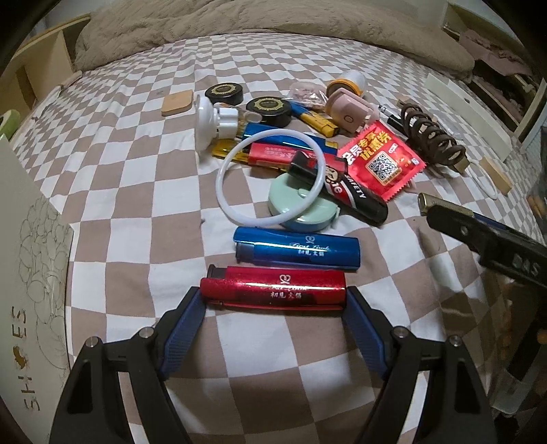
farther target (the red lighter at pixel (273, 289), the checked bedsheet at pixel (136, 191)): The checked bedsheet
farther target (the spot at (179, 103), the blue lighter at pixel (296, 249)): The spot at (179, 103)
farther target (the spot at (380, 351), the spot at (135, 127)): The spot at (135, 127)
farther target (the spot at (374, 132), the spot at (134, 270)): The spot at (374, 132)
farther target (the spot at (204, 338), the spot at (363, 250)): The spot at (363, 250)
